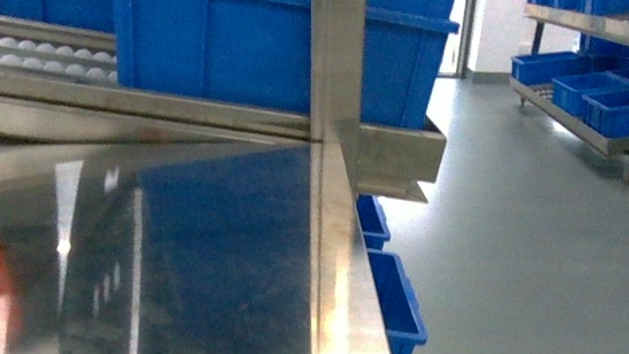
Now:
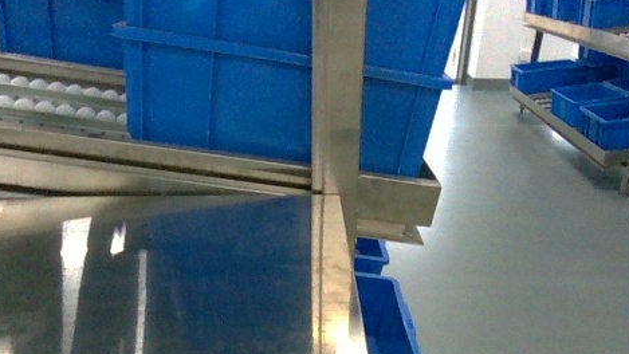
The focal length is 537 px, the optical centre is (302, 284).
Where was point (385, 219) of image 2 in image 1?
[387, 174]
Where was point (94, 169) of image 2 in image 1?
[82, 116]
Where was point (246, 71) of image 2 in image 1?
[241, 14]
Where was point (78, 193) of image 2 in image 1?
[65, 141]
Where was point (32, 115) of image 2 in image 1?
[19, 70]
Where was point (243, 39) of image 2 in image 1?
out of view
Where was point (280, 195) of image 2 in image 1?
[278, 144]
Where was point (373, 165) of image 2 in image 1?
[375, 116]
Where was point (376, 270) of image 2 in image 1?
[377, 245]
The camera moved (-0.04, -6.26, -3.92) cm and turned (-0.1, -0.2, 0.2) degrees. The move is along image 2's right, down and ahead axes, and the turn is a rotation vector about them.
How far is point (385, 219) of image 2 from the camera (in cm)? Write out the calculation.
Same point in image 1: (387, 174)
Lens distortion: small
Without the rotation = (387, 174) rotated by (0.1, 0.2, -0.2) degrees = (389, 173)
Parallax in y = 173 − 219 = -46 px
Pixels from centre = 173 − 284 = -111 px
Depth = (focal length × move down − pixels from centre × move ahead) ÷ parallax = (537 × (-6.26) − (-111) × (-3.92)) ÷ (-46) = (-3361.62 − 435.12) ÷ (-46) = -3796.74 ÷ (-46) = 82.5 cm
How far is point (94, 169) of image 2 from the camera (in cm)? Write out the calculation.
Same point in image 1: (82, 116)
Lens distortion: small
Without the rotation = (82, 116) rotated by (0.1, 0.2, -0.2) degrees = (83, 116)
Parallax in y = 116 − 169 = -53 px
Pixels from centre = 116 − 284 = -168 px
Depth = (focal length × move down − pixels from centre × move ahead) ÷ parallax = (537 × (-6.26) − (-168) × (-3.92)) ÷ (-53) = (-3361.62 − 658.56) ÷ (-53) = -4020.18 ÷ (-53) = 75.9 cm
